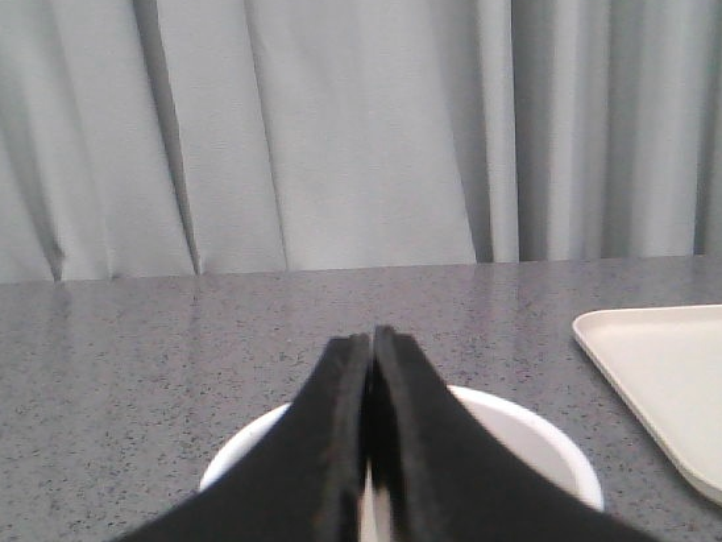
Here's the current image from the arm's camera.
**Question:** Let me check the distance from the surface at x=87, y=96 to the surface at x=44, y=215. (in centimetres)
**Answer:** 13.5cm

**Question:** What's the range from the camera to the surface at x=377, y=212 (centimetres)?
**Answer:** 63.5cm

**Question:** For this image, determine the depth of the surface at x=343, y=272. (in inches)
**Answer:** 25.0in

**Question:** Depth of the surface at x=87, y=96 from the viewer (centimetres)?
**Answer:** 59.1cm

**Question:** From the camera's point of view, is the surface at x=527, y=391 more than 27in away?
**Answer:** No

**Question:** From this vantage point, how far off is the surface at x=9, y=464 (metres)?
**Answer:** 0.339m

